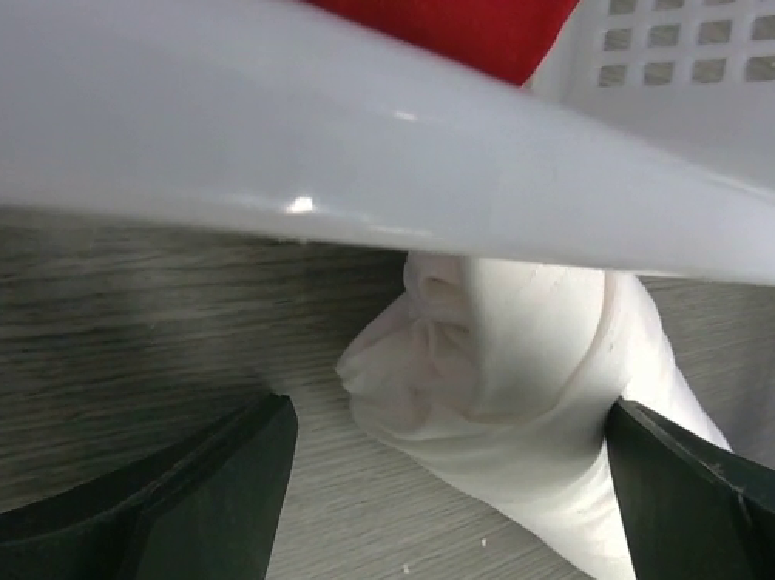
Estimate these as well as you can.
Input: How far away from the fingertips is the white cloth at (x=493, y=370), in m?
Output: 0.029
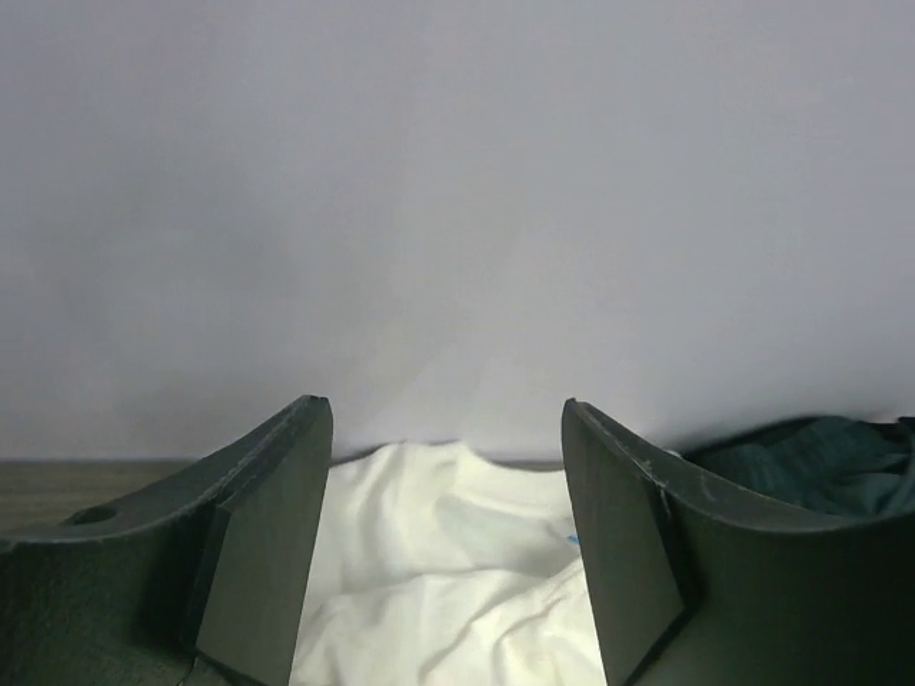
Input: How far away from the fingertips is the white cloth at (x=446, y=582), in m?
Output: 0.138
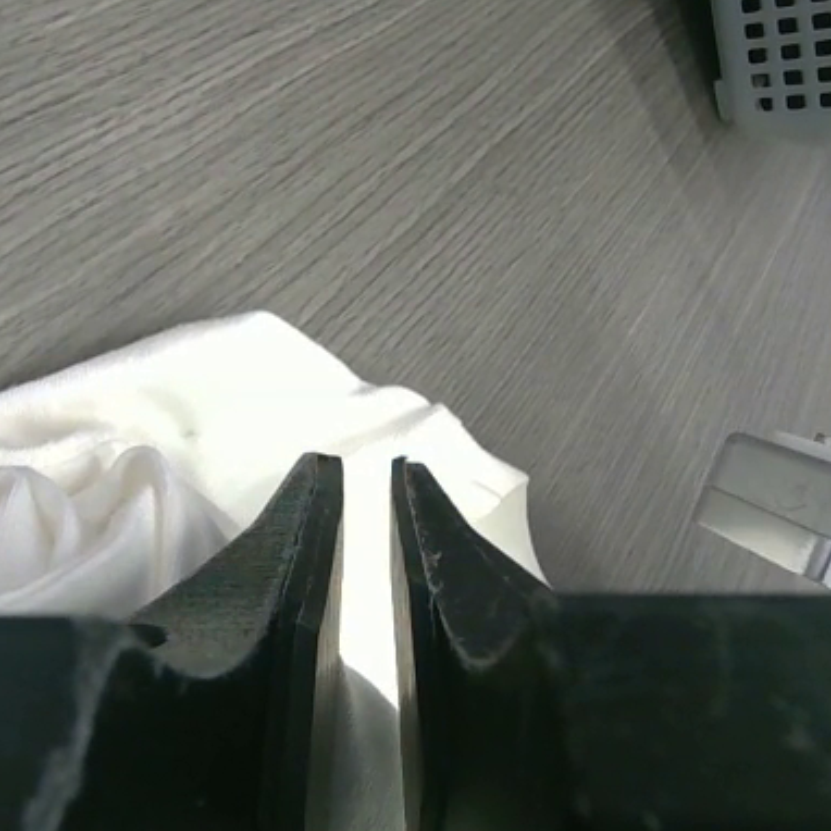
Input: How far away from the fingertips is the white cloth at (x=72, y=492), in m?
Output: 0.049
